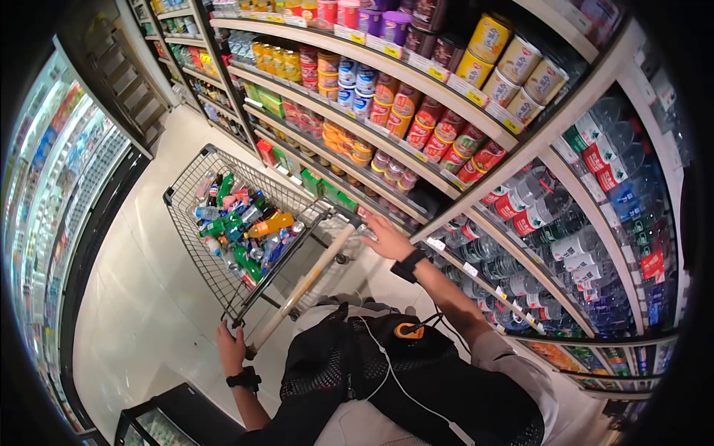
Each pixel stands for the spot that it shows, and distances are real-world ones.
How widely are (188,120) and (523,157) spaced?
2432 millimetres

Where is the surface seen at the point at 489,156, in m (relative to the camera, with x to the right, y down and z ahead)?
(0.360, -0.160, 0.493)

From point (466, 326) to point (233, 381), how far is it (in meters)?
0.52

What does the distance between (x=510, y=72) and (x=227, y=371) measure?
0.85 meters

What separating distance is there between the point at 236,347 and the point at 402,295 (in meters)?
1.17

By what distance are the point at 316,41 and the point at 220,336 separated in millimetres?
807

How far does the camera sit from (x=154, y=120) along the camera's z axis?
5.204 feet

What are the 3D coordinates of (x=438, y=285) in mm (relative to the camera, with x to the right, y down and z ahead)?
(186, 139, 440)

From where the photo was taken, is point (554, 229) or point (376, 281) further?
point (376, 281)

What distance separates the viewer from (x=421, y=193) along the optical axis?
0.91 metres

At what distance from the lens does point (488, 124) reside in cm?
38.8

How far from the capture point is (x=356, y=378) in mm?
236

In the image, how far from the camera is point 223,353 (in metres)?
0.40

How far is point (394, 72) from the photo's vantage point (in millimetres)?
440

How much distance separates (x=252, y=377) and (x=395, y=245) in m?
0.47

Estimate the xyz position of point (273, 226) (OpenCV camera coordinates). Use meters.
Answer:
(-0.348, 0.034, 1.008)

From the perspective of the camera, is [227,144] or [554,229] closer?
[554,229]

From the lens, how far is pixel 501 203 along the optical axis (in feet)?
1.92

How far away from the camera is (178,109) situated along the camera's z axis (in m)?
1.62

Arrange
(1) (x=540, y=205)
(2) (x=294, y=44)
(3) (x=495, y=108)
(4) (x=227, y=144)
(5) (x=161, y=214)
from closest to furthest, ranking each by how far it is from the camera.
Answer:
(3) (x=495, y=108) < (1) (x=540, y=205) < (2) (x=294, y=44) < (5) (x=161, y=214) < (4) (x=227, y=144)

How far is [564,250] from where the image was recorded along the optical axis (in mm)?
488

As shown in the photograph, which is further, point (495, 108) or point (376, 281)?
point (376, 281)

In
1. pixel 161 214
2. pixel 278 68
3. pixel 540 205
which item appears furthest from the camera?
pixel 161 214
